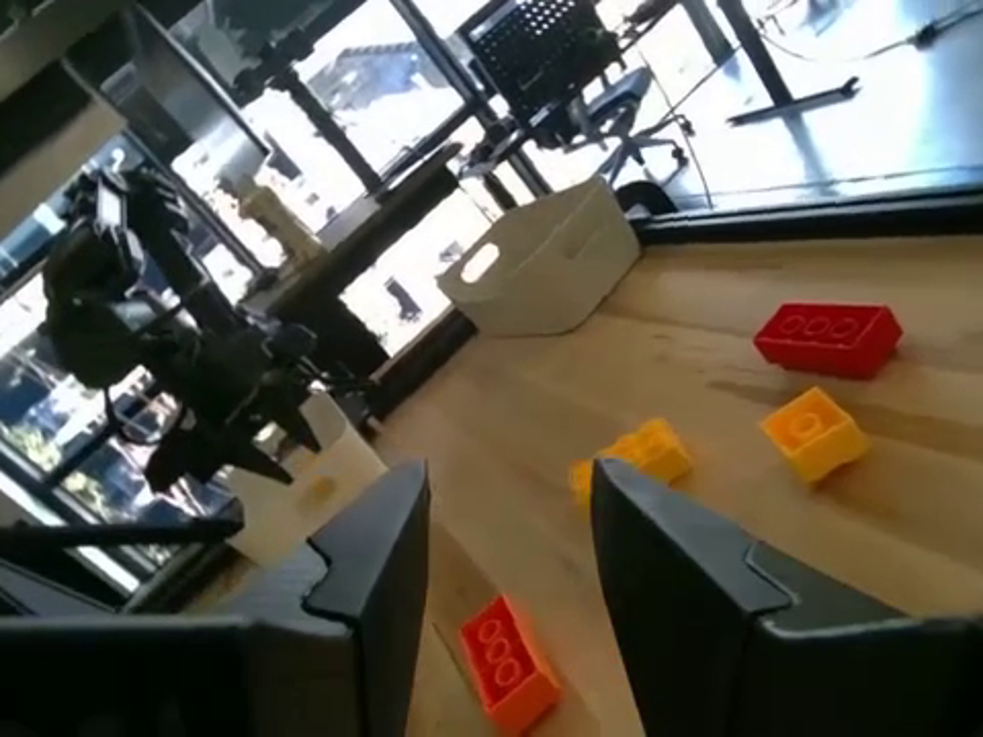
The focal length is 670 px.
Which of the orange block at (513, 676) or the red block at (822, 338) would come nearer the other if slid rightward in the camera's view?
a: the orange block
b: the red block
a
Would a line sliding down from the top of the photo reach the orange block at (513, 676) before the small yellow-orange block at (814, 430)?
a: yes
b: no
b
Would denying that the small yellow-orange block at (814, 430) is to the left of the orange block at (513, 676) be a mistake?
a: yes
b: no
b
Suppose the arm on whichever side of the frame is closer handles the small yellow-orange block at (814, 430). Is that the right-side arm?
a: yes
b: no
a
